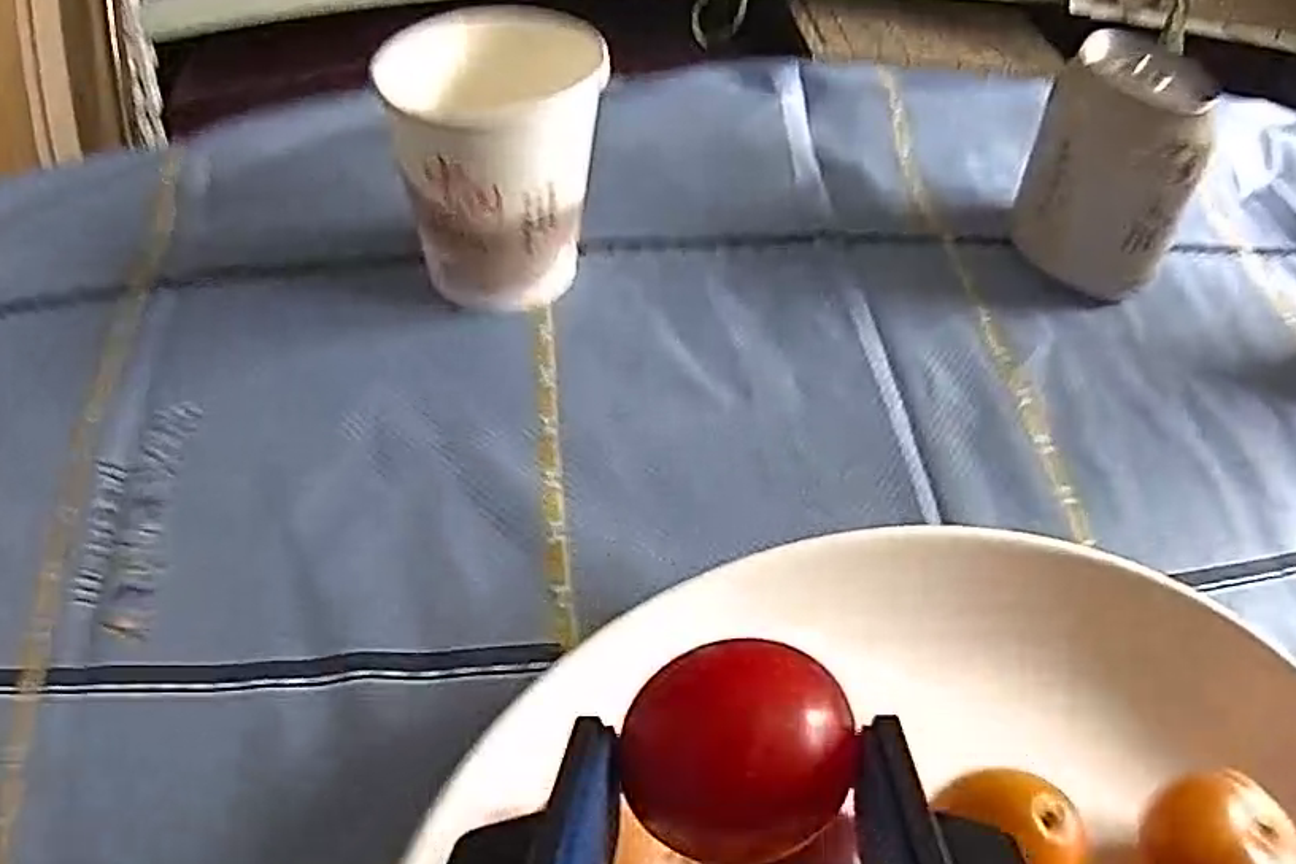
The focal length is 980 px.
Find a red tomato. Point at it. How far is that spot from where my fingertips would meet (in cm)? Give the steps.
Where the fingertips would meet: pixel (731, 763), depth ≈ 13.1 cm
Red tomato: pixel (742, 747), depth ≈ 11.1 cm
Forward = object depth − fingertip depth = 11.1 − 13.1 = -2.0 cm
Right of the fingertips ≈ 0.1 cm
Down from the fingertips ≈ -0.7 cm
Total distance = √(forward² + right² + down²) = √((-2.0)² + 0.1² + (-0.7)²) = 2.1 cm
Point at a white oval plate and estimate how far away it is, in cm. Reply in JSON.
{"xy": [1060, 661], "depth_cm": 23.7}
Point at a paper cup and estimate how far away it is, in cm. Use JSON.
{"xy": [469, 72], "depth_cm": 28.5}
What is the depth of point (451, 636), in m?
0.24
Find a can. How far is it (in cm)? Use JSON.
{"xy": [1122, 151], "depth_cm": 30.9}
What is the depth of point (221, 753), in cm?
21.6
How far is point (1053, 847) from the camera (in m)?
0.18
